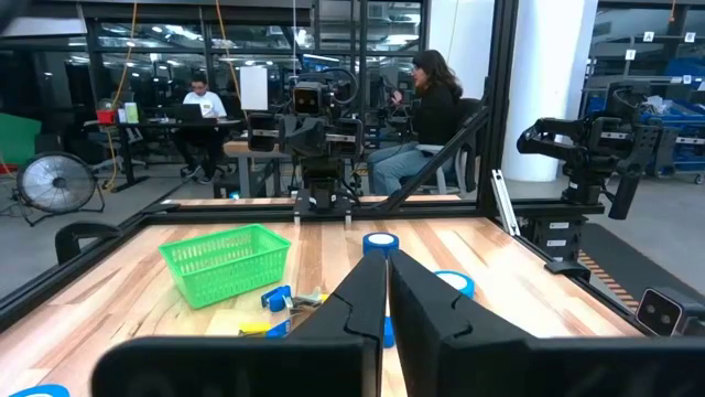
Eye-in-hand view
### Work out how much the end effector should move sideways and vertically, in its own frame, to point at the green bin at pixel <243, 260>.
Left by 6.1 in / down by 6.8 in.

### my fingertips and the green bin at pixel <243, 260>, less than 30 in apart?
Yes.

